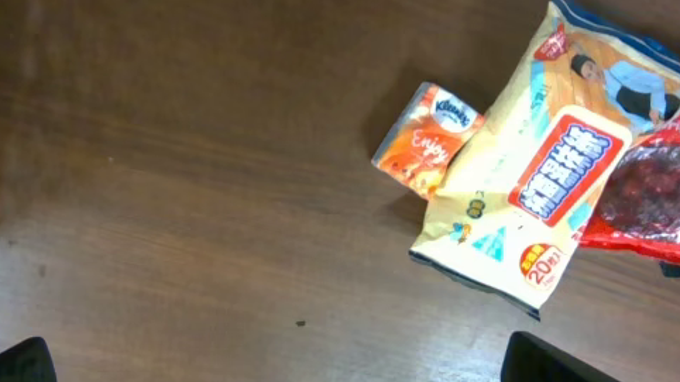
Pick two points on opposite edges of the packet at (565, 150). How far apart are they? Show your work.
Physical span ~ 21.1 cm
Opposite edges: (482, 290), (634, 37)
Span in the image = sqrt((634 - 482)**2 + (290 - 37)**2) = 295 px
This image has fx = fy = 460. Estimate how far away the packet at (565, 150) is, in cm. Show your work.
Distance = focal length * physical span / span in the image = 460 * 21.1 / 295 = 32.9 cm
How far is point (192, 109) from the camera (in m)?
0.35
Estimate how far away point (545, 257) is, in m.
0.35
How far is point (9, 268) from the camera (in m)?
0.37
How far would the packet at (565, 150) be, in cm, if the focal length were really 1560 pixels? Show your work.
Distance = focal length * physical span / span in the image = 1560 * 21.1 / 295 = 111.6 cm
